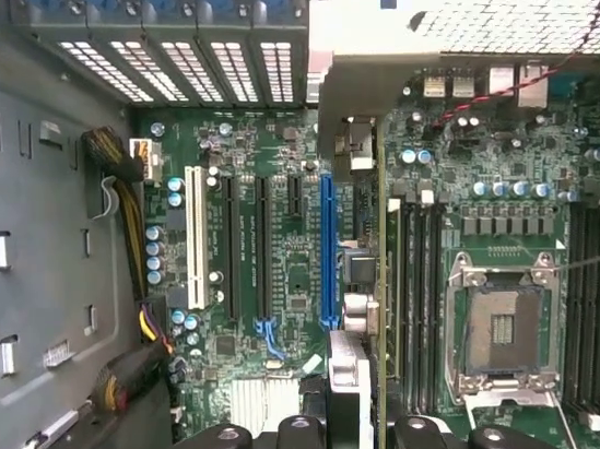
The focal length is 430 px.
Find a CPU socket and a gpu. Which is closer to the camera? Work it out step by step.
CPU socket: pixel (505, 327), depth ≈ 28.6 cm
Gpu: pixel (359, 376), depth ≈ 12.2 cm
Comparison: 12.2 < 28.6
Closer to the camera: gpu
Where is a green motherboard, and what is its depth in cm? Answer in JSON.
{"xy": [281, 257], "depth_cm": 27.6}
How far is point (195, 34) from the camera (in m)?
0.165
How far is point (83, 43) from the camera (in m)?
0.171
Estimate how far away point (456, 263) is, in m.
0.281
